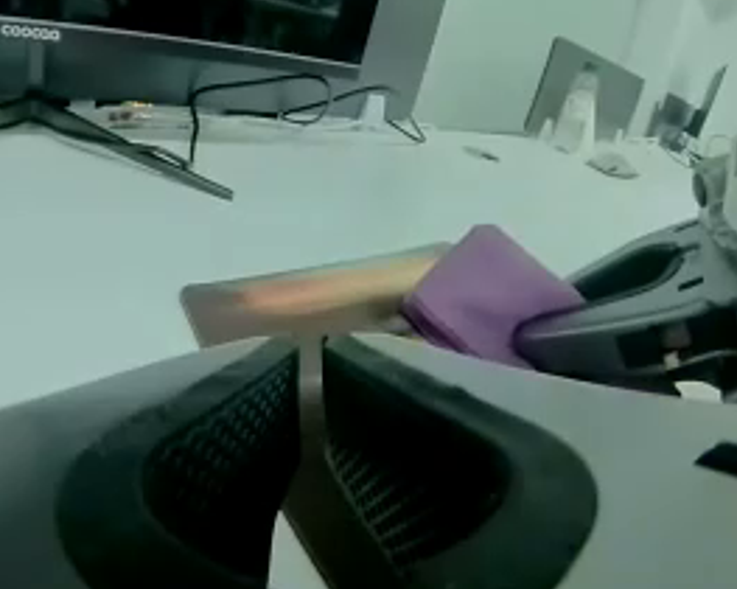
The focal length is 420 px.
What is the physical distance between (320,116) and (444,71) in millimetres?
626

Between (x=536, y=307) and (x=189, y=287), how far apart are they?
0.192 m

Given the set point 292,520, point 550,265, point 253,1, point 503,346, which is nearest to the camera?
point 292,520

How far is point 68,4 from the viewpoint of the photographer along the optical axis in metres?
0.203

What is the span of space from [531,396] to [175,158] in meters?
0.322

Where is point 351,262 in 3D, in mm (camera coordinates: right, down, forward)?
(-12, -22, 306)

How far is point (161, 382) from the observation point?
8.6cm

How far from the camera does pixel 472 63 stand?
106.0 centimetres

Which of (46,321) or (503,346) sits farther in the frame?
(503,346)

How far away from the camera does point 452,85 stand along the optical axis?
1.066 meters

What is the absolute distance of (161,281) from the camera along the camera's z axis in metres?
0.233

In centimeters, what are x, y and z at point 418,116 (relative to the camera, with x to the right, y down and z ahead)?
(14.6, -46.3, 106.3)

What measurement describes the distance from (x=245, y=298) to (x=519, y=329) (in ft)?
0.499

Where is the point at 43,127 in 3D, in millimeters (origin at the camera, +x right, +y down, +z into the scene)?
(-309, -136, 309)

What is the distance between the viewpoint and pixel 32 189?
24.6 cm

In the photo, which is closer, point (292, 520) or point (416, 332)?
point (292, 520)

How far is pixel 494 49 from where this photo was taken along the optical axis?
1.080 metres

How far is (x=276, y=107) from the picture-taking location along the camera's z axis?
51.4 centimetres

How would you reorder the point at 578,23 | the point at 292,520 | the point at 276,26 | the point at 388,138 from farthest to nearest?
the point at 578,23, the point at 388,138, the point at 276,26, the point at 292,520

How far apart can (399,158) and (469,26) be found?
27.91 inches

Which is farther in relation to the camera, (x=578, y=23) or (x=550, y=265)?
(x=578, y=23)

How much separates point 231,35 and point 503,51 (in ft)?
3.607

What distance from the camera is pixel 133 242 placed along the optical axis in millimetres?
248
